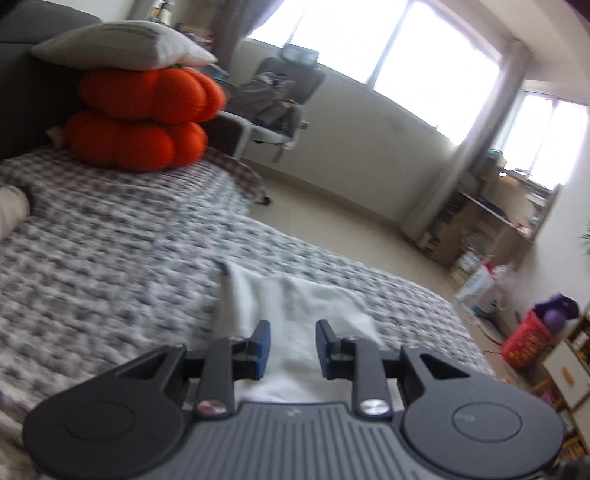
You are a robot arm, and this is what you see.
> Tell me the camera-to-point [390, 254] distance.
It's roughly 6.5 feet from the lens.
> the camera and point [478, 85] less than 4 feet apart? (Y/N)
N
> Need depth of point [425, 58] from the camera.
It's roughly 6.3 feet from the lens.
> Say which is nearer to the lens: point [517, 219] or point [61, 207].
It's point [61, 207].
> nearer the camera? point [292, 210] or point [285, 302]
The closer one is point [285, 302].
